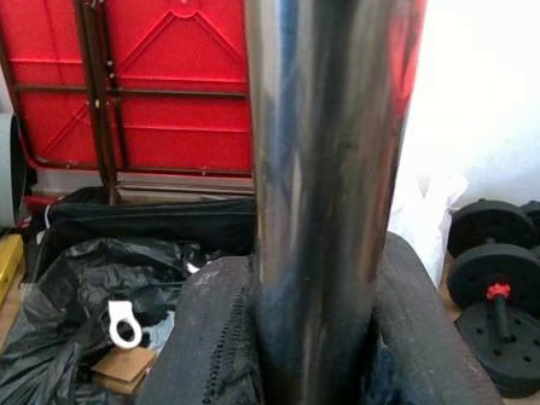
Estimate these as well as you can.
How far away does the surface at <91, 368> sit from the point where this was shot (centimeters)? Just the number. 85.4
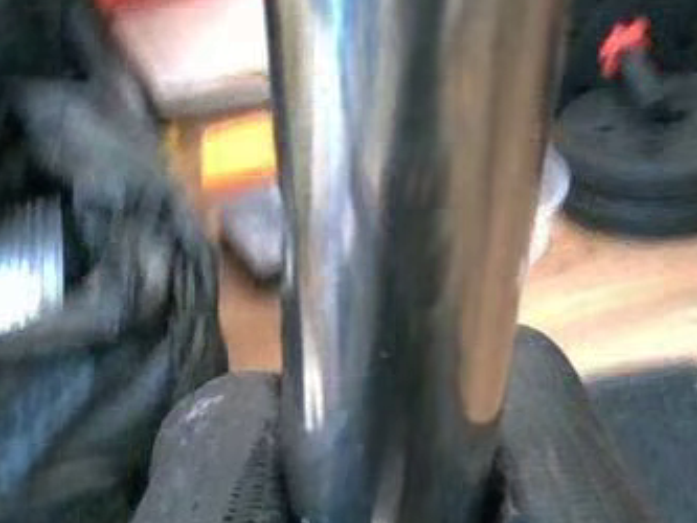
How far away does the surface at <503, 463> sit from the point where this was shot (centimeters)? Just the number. 7.0
